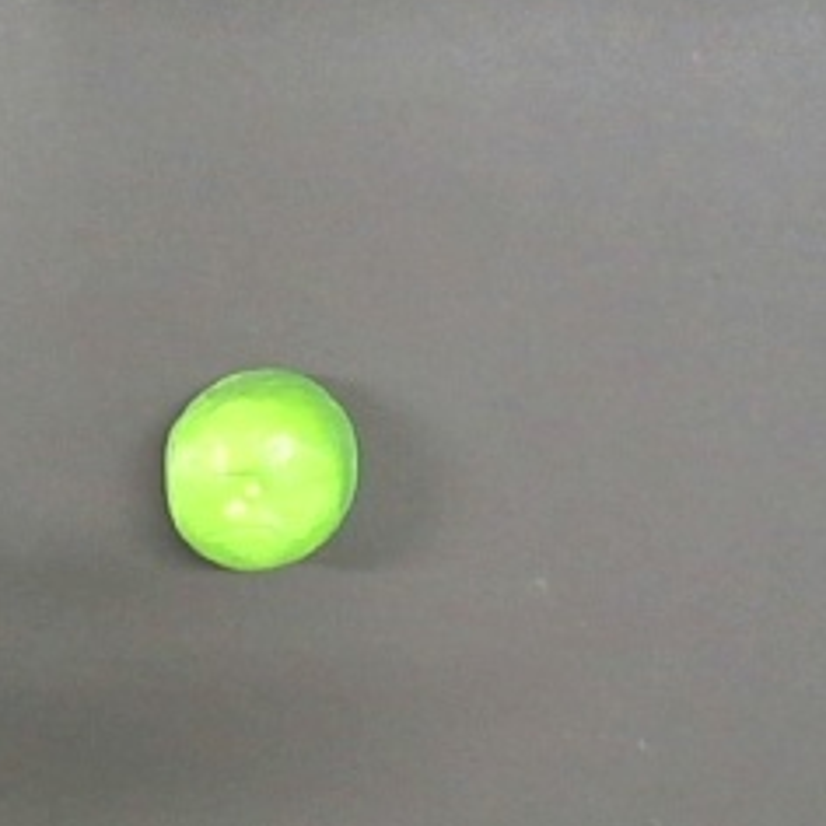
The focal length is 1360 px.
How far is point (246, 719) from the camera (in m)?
0.592
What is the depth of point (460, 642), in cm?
58.4
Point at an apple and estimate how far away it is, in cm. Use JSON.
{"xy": [260, 470], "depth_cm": 50.0}
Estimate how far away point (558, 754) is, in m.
0.594
